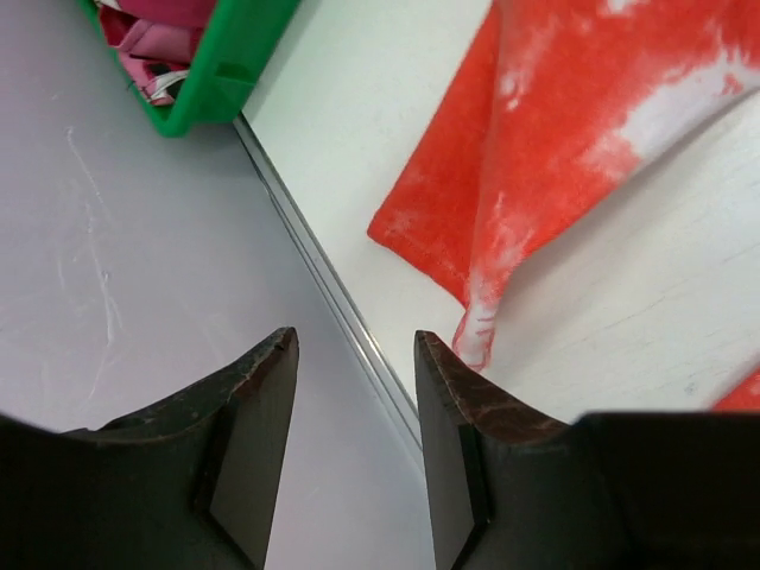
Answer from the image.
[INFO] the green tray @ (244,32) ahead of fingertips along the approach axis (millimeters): 235
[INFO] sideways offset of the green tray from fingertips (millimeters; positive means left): 78
